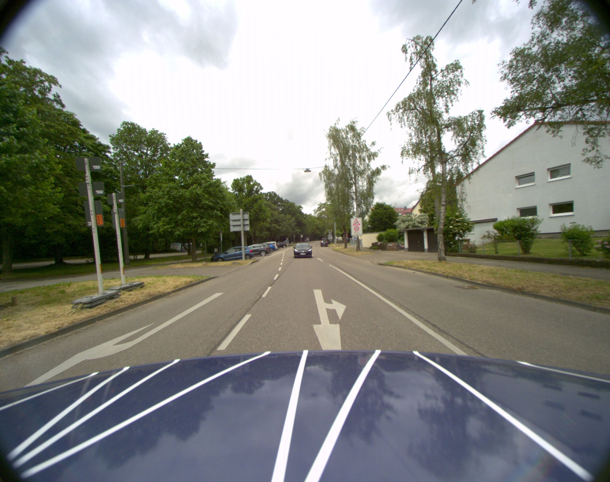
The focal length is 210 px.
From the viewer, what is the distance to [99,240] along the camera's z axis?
68.4ft

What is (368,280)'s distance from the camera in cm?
874

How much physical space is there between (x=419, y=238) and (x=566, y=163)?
36.8ft

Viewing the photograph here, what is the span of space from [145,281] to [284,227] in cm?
4885

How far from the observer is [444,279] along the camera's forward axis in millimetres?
8388

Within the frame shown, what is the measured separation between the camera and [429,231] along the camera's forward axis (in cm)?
1996

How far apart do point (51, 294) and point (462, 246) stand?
2141 cm

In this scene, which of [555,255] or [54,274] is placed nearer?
[555,255]

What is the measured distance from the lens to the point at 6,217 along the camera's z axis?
517 centimetres

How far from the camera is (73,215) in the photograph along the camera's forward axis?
1466cm

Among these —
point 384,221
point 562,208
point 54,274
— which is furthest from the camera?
point 384,221

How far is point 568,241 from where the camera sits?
9112 millimetres

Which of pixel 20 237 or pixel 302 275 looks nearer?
pixel 302 275

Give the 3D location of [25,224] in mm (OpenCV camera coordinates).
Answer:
(-7590, -501, 5780)

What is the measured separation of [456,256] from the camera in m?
14.8

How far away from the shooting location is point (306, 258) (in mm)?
20444

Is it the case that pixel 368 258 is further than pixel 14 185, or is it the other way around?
pixel 368 258

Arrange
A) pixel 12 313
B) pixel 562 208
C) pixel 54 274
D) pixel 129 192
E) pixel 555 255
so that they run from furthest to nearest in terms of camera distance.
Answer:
pixel 129 192
pixel 562 208
pixel 54 274
pixel 555 255
pixel 12 313

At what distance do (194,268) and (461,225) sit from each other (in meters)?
19.1

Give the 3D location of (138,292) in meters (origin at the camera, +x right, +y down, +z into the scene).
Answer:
(-5.47, 1.61, 7.00)

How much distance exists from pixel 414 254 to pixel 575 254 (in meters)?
10.8

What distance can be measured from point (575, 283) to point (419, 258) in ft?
33.6

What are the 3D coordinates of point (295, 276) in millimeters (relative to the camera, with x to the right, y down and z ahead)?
(-553, 1647, 10795)
